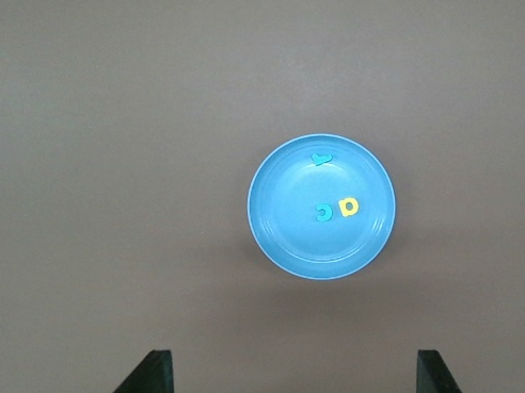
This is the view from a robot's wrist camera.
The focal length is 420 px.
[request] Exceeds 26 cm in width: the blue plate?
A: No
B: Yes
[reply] A
